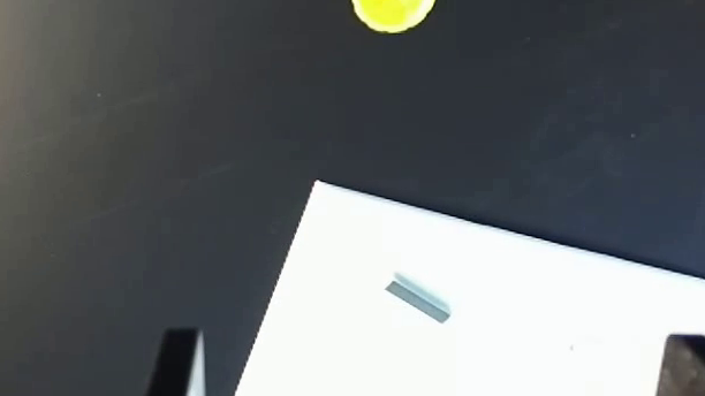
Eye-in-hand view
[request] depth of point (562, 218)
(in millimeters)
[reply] Close to 525 millimeters.
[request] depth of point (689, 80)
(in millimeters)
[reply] Close to 477 millimeters.
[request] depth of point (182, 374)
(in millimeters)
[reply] Close to 132 millimeters.
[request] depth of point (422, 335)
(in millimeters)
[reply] Close to 570 millimeters.
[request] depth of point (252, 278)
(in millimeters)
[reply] Close to 536 millimeters.
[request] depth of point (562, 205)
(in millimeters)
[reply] Close to 519 millimeters.
